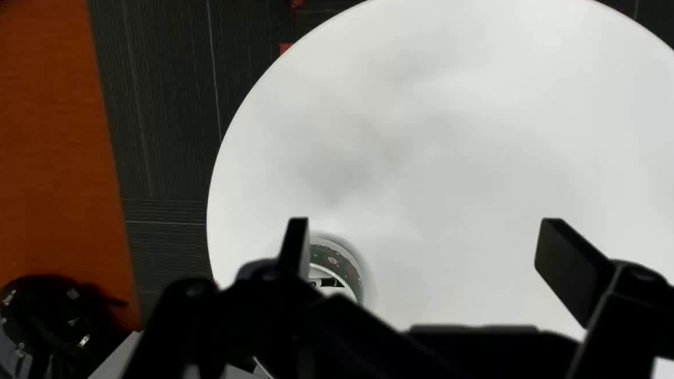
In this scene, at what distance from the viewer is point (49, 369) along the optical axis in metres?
1.367

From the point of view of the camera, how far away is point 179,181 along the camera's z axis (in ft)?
4.292

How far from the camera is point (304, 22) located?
1.117 meters

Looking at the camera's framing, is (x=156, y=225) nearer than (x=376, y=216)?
No

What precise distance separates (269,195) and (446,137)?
0.215 metres

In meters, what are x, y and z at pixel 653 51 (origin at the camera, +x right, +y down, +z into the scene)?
(0.300, -0.131, 0.396)

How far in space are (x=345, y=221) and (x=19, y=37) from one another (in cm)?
129.3

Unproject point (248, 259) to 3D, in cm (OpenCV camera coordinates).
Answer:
(-11.1, 8.8, 53.6)

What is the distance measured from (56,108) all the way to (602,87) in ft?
4.688

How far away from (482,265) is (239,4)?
967 mm

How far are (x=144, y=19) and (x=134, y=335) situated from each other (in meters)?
0.984

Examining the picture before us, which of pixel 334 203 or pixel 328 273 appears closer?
pixel 328 273

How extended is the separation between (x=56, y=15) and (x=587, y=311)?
1.489 meters

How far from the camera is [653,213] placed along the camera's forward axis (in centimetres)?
43.5

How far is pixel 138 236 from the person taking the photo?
4.549 ft

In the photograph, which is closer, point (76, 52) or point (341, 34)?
point (341, 34)

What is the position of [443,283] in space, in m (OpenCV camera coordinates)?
(0.126, 0.111, 0.501)

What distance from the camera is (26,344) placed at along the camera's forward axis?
1355 mm

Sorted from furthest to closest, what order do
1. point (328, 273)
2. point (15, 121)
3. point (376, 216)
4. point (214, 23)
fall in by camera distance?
point (15, 121) > point (214, 23) > point (376, 216) > point (328, 273)

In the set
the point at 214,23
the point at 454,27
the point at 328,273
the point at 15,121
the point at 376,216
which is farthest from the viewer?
the point at 15,121

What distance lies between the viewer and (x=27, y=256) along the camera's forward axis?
1.478 meters

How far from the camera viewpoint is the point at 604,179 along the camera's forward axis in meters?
0.434

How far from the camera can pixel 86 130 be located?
1.303 meters
